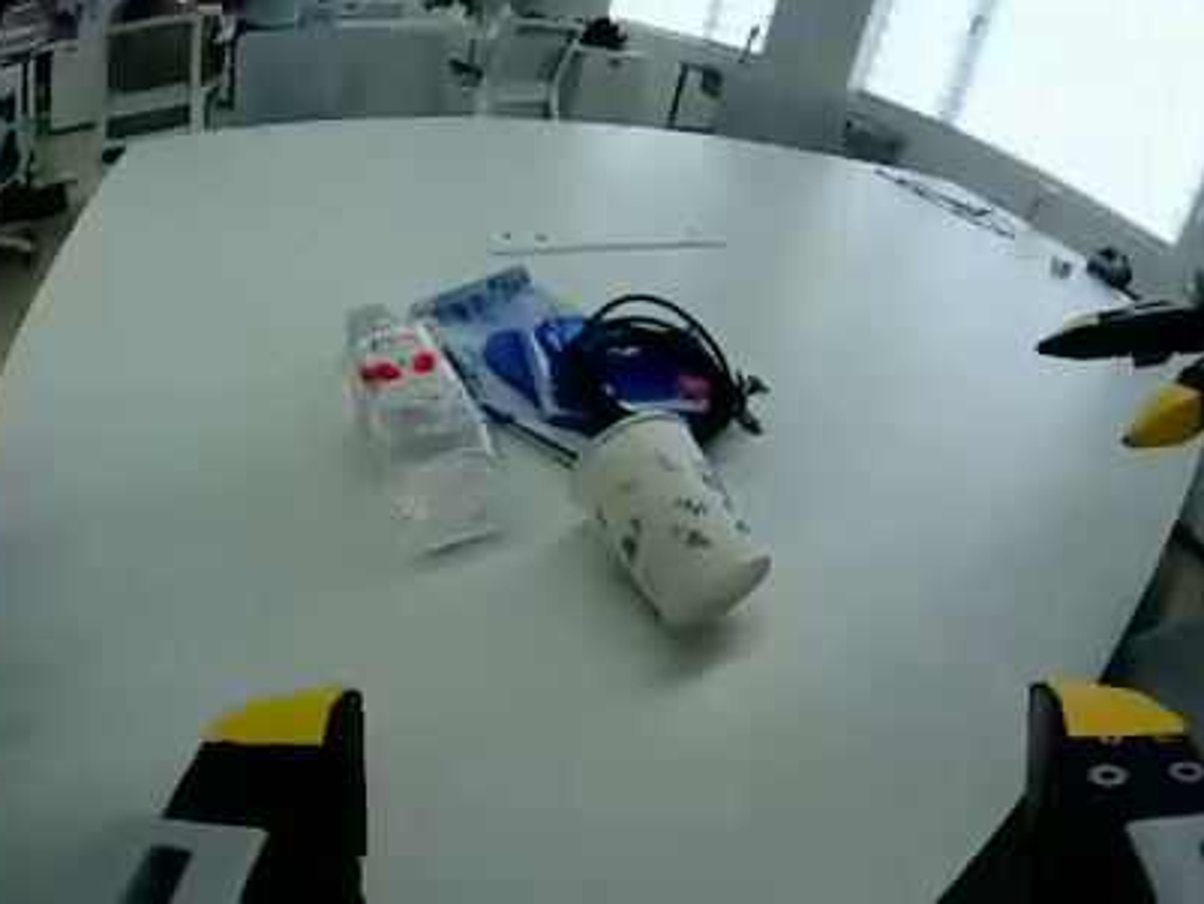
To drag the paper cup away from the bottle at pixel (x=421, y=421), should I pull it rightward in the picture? Yes.
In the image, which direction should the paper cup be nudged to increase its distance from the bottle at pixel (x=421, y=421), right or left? Right.
